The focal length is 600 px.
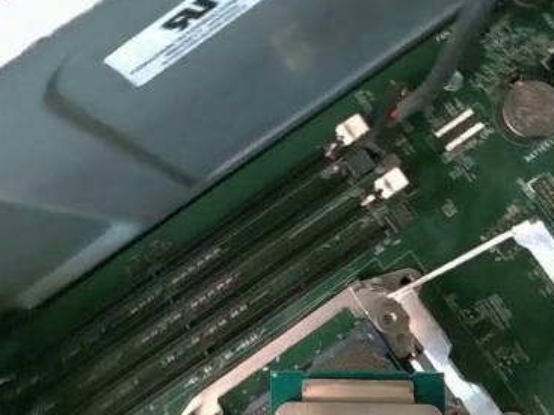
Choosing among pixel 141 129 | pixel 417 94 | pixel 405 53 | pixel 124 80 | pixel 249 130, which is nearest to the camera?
pixel 124 80

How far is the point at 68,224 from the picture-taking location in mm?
155

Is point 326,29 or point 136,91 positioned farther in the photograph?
point 326,29

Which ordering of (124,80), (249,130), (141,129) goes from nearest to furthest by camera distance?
(124,80), (141,129), (249,130)

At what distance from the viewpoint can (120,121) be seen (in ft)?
0.38

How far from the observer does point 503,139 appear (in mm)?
199

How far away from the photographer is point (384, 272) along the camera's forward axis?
19.8 centimetres

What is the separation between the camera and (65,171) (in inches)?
4.75

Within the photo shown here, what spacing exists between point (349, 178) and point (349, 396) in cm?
7.0

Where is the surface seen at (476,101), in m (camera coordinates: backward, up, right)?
(-0.201, 0.036, 0.067)

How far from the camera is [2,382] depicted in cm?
19.4

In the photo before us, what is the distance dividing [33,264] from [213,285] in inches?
2.22

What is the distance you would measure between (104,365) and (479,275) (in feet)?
0.42

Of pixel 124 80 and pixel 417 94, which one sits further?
pixel 417 94

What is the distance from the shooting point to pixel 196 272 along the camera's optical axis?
0.20m

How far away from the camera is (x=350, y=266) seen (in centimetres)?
19.8

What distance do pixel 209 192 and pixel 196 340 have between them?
4.9 cm

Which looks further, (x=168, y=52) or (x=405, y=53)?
(x=405, y=53)

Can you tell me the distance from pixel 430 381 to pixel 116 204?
0.311 feet

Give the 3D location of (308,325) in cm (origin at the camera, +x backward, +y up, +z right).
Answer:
(-19.6, -3.8, 1.0)

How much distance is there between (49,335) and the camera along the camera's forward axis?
0.667ft

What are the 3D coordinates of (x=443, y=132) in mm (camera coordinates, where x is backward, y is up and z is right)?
(-200, 25, 56)

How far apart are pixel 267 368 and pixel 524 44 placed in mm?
139
